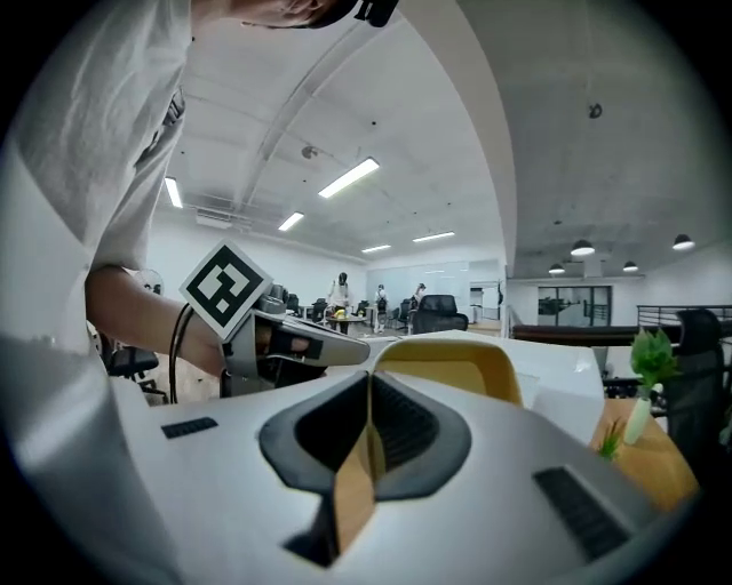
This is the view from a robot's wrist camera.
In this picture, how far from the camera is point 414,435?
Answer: 64 millimetres
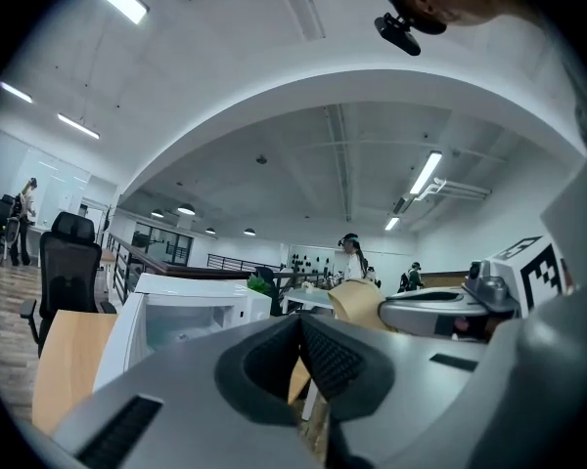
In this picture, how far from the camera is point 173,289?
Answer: 347 millimetres
